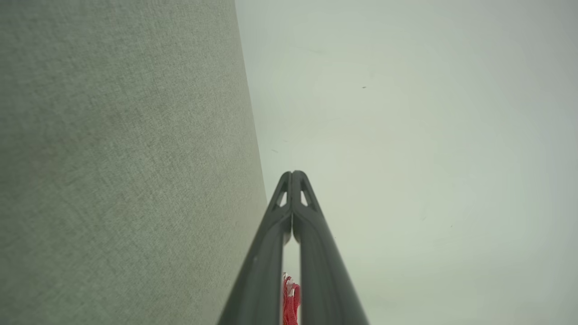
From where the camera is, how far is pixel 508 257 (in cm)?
48.8

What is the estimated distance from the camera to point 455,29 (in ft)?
1.129

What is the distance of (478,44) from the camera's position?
0.339 metres

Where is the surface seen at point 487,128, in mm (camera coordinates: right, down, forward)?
(364, -81, 385)

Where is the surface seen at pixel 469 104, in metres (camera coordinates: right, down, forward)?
(0.321, -0.122, 0.376)

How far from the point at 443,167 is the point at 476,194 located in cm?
9.3

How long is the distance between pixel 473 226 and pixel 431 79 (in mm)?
325

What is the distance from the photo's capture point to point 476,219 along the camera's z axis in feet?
1.483

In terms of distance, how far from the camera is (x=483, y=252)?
480 mm

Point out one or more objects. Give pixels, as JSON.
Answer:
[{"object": "garment", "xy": [289, 300]}]

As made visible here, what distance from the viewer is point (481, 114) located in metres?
0.379

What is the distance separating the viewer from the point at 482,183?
1.387 feet

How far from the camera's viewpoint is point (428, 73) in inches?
14.86

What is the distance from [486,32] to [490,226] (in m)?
0.386
